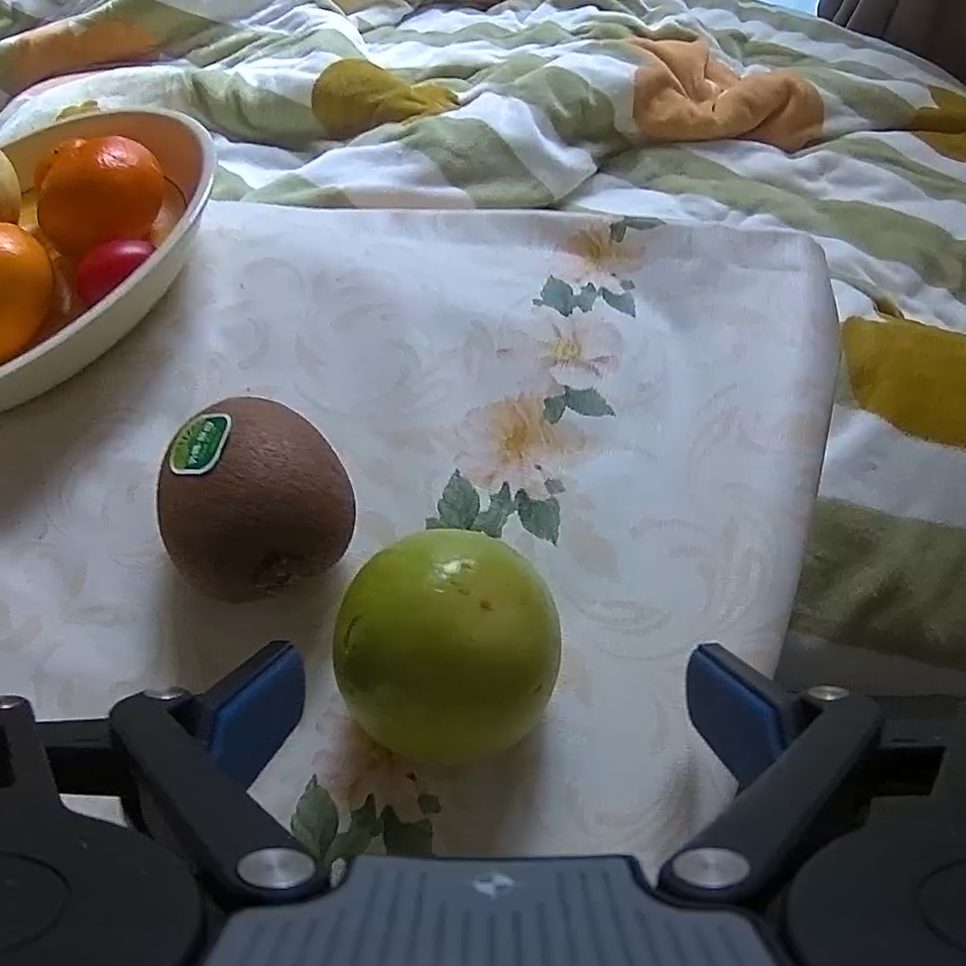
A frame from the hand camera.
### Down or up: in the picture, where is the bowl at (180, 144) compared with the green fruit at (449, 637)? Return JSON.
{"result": "up"}

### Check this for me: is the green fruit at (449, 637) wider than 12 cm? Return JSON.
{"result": false}

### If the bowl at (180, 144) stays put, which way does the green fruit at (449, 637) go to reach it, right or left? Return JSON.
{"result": "left"}

